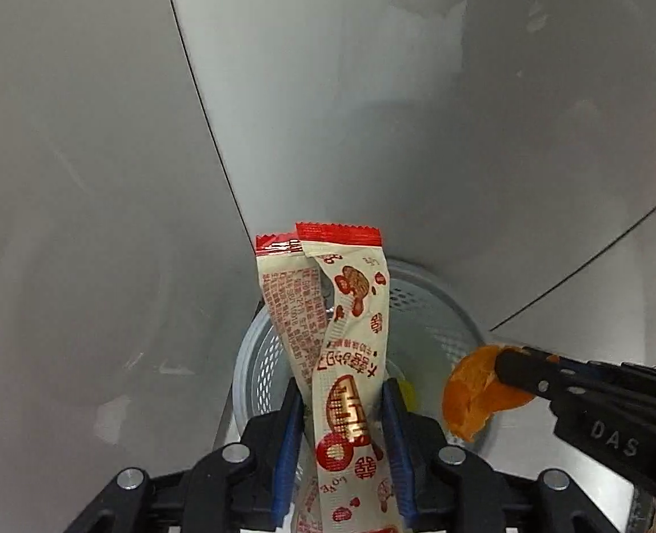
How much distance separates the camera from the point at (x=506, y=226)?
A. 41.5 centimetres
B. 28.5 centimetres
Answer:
B
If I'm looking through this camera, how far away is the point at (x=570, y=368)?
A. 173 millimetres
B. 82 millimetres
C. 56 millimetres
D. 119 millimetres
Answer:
D
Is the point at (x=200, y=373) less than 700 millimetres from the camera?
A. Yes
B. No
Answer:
A
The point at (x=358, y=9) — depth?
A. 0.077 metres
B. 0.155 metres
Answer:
B
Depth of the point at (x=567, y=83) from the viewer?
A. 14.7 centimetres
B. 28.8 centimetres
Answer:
A
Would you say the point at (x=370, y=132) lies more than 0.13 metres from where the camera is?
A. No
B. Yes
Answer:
B
